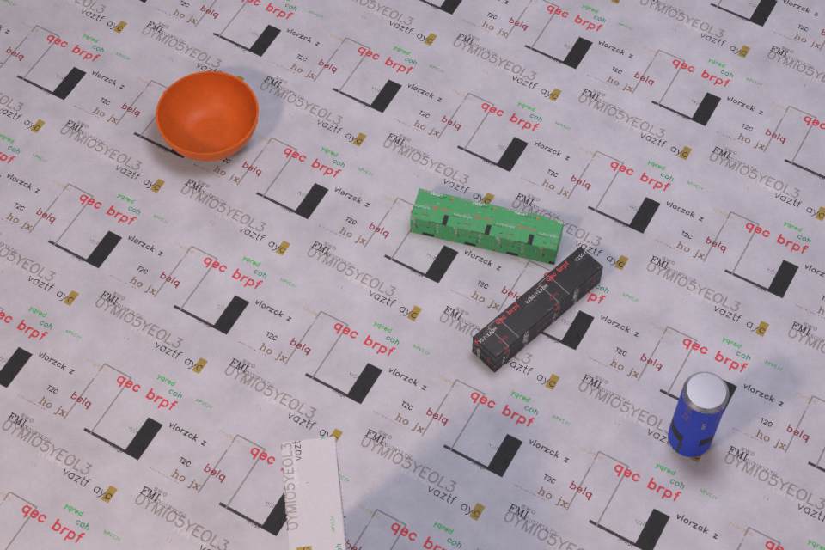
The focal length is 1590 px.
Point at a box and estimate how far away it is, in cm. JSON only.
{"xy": [536, 309], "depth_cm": 197.3}
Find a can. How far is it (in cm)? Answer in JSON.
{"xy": [698, 413], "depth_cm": 181.1}
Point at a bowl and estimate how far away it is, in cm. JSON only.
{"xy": [207, 115], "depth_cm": 216.7}
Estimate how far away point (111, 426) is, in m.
1.941
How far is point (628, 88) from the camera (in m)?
2.194
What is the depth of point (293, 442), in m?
1.590
